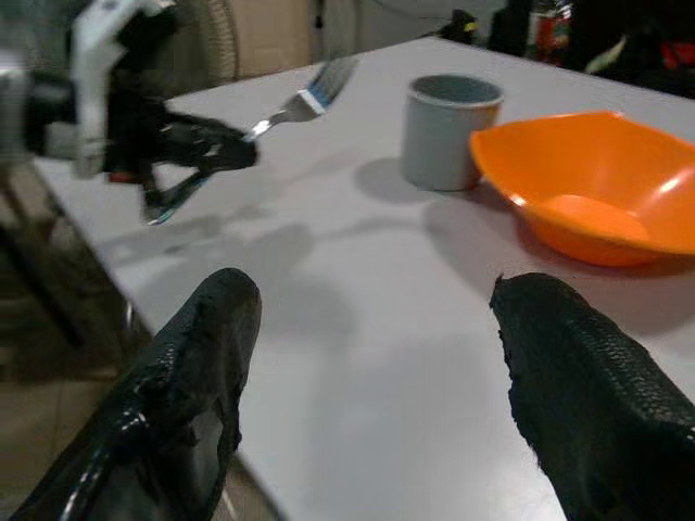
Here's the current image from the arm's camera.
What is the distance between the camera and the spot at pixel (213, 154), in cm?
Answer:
27.3 cm
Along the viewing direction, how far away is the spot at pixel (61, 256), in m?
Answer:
0.913 m
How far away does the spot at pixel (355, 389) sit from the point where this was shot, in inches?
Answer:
9.6 in
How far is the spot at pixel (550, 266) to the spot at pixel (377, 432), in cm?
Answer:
17.8 cm
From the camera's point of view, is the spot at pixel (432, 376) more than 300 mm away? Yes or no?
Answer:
No
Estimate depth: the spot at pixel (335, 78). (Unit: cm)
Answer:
32.0 cm
